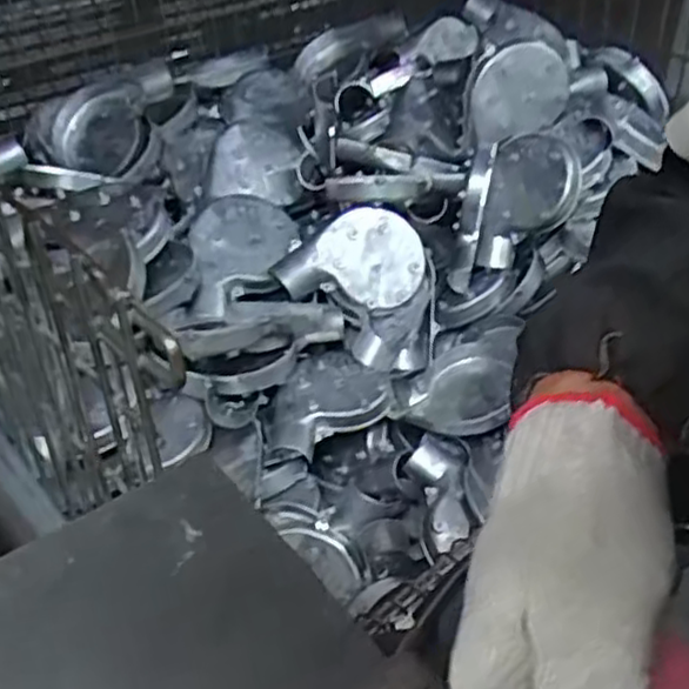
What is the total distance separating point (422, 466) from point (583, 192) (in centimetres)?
44.4

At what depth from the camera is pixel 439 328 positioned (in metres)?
1.15

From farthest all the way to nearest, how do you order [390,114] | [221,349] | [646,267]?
[390,114] > [221,349] > [646,267]

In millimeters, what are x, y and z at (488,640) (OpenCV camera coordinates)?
(42, 87, 236)

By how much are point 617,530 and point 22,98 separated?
129.9 cm

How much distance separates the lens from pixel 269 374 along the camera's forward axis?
1.03 metres

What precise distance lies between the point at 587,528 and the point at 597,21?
1.48m

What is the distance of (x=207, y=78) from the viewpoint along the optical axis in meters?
1.40

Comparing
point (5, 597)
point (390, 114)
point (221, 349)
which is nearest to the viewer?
point (5, 597)

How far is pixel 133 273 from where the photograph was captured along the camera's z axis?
3.140 ft

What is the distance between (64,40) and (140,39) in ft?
0.39

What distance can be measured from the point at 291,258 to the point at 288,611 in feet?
2.34

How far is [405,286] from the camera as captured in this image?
1120mm

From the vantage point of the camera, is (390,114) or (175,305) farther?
(390,114)

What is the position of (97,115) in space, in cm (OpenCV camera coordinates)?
(-38.1, -35.2, 127.5)

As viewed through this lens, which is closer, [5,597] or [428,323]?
[5,597]

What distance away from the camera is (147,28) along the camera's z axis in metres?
1.33

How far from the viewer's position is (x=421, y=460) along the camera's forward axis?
105.8cm

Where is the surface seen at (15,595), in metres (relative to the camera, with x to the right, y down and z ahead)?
(-0.169, 0.129, 0.419)

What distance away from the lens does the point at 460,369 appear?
1.14 m

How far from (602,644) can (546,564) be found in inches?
1.16

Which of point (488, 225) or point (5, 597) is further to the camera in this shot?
point (488, 225)

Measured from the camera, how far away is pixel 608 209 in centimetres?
42.5
